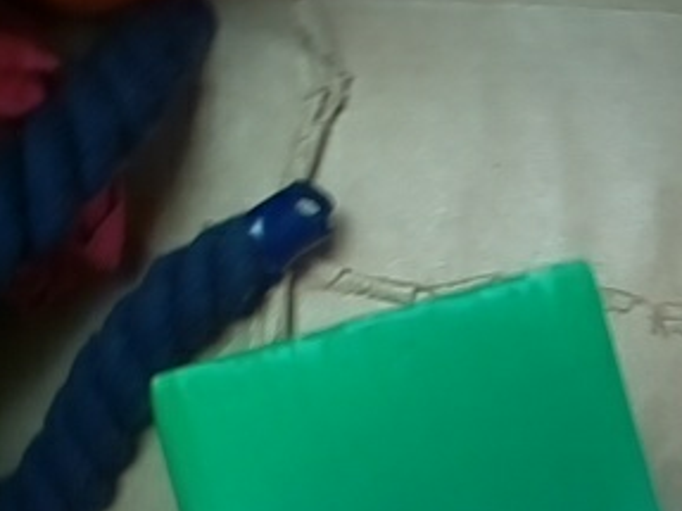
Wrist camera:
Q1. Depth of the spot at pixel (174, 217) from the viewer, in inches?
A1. 6.7 inches

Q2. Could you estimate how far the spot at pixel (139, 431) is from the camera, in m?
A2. 0.157 metres

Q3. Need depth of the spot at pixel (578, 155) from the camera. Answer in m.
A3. 0.163 metres

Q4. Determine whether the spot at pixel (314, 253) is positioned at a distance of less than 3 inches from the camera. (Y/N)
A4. N

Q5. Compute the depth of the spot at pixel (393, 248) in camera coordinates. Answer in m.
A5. 0.165 metres

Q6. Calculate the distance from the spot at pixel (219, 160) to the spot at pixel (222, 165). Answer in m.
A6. 0.001 metres

